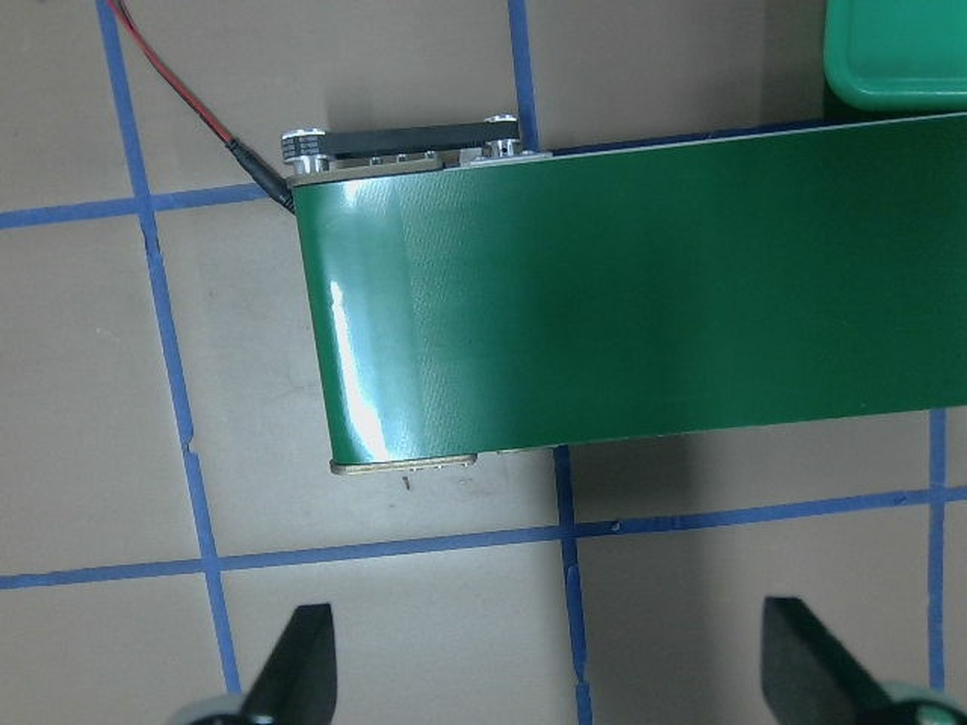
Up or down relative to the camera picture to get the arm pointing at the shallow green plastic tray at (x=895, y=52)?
The answer is up.

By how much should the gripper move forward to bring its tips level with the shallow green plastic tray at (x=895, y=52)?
About 27.0cm.

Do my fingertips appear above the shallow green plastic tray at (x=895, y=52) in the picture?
No.

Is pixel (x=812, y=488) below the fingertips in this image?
No.

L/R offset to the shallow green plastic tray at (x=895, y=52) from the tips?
22.1cm right, more or less.

